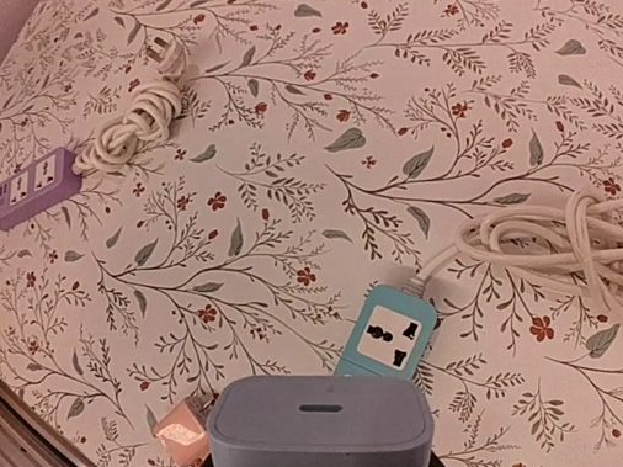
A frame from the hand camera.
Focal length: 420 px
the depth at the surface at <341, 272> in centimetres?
About 31 cm.
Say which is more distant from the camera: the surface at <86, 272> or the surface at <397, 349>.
The surface at <86, 272> is farther.
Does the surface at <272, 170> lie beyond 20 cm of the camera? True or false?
true
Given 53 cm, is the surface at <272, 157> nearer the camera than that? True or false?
true
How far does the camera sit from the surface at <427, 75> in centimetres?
It's roughly 33 cm from the lens.
